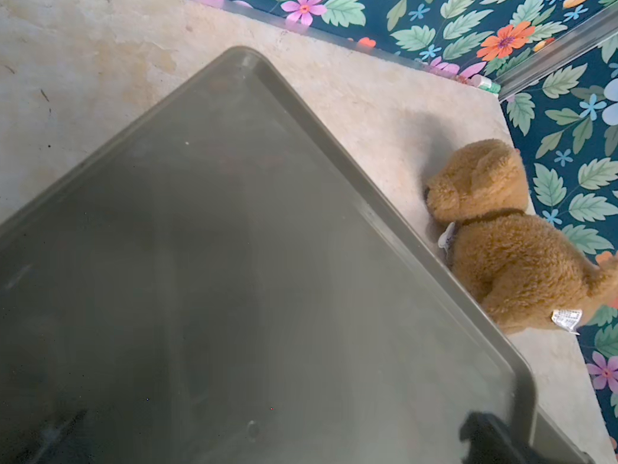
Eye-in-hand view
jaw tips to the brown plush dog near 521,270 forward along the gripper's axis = 29 centimeters
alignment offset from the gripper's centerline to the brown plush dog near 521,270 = Right 26 centimeters, down 16 centimeters
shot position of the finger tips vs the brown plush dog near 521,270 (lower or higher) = Lower
